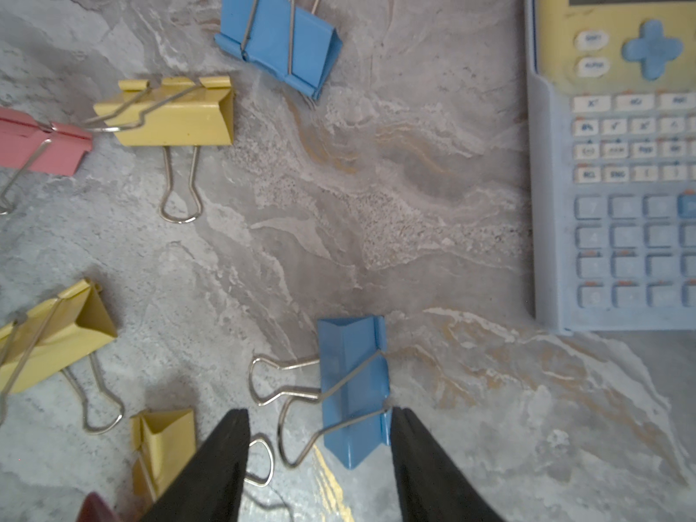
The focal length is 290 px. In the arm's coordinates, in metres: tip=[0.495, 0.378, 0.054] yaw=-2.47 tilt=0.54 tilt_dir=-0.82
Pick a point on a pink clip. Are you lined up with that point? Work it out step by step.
Pink clip: pixel (4, 135)
Going straight down, the gripper lands at: (326, 393)
Offset right in the picture ≈ -0.119 m
Offset up in the picture ≈ 0.093 m
Picture right, in the arm's axes = (cos(yaw), sin(yaw)) = (cos(-2.47), sin(-2.47)) = (-0.783, -0.622)
Picture up, in the arm's axes = (-sin(yaw), cos(yaw)) = (0.622, -0.783)
Move = offset right * picture right + offset up * picture up = -0.119 * (-0.783, -0.622) + 0.093 * (0.622, -0.783) = (0.151, 0.001) m
New position = tip + move = (0.495, 0.378) + (0.151, 0.001) = (0.646, 0.379) m
Length of the move = sqrt(0.151^2 + 0.001^2) = 0.151 m
Lined up (within 0.02 m)? 0.151 >= 0.02, so no
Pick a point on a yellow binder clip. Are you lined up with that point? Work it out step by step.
Yellow binder clip: pixel (178, 115)
Going straight down, the gripper lands at: (326, 393)
Offset right in the picture ≈ -0.064 m
Offset up in the picture ≈ 0.108 m
Picture right, in the arm's axes = (cos(yaw), sin(yaw)) = (cos(-2.47), sin(-2.47)) = (-0.783, -0.622)
Picture up, in the arm's axes = (-sin(yaw), cos(yaw)) = (0.622, -0.783)
Move = offset right * picture right + offset up * picture up = -0.064 * (-0.783, -0.622) + 0.108 * (0.622, -0.783) = (0.117, -0.045) m
New position = tip + move = (0.495, 0.378) + (0.117, -0.045) = (0.612, 0.333) m
Length of the move = sqrt(0.117^2 + (-0.045)^2) = 0.125 m
Lined up (within 0.02 m)? 0.125 >= 0.02, so no
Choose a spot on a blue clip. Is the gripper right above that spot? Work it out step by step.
Blue clip: pixel (299, 57)
Going straight down, the gripper lands at: (326, 393)
Offset right in the picture ≈ -0.012 m
Offset up in the picture ≈ 0.132 m
Picture right, in the arm's axes = (cos(yaw), sin(yaw)) = (cos(-2.47), sin(-2.47)) = (-0.783, -0.622)
Picture up, in the arm's axes = (-sin(yaw), cos(yaw)) = (0.622, -0.783)
Move = offset right * picture right + offset up * picture up = -0.012 * (-0.783, -0.622) + 0.132 * (0.622, -0.783) = (0.092, -0.096) m
New position = tip + move = (0.495, 0.378) + (0.092, -0.096) = (0.587, 0.282) m
Length of the move = sqrt(0.092^2 + (-0.096)^2) = 0.133 m
Lined up (within 0.02 m)? 0.133 >= 0.02, so no
